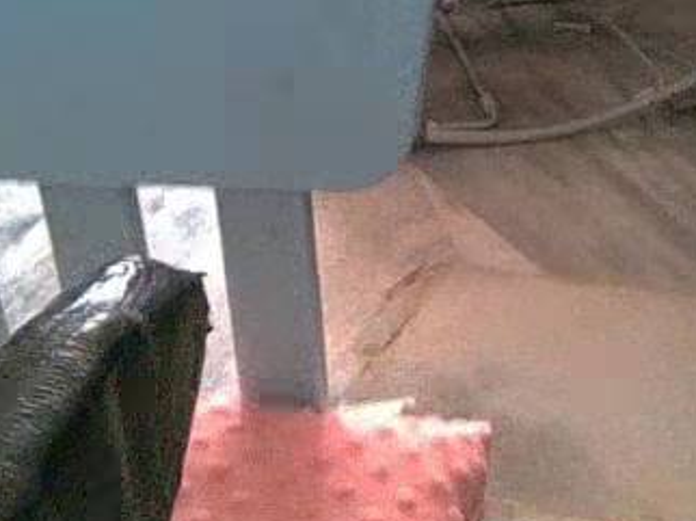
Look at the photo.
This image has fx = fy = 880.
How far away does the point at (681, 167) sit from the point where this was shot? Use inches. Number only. 44.9
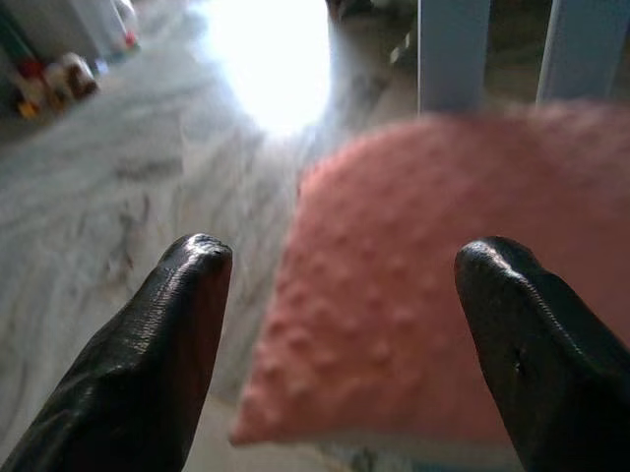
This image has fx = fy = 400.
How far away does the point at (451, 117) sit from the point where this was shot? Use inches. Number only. 11.0
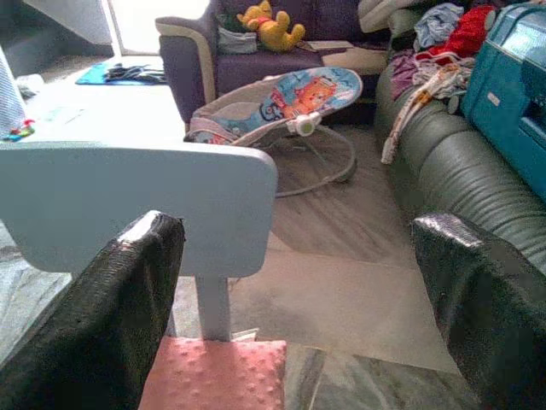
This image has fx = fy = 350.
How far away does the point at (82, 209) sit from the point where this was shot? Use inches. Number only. 17.2
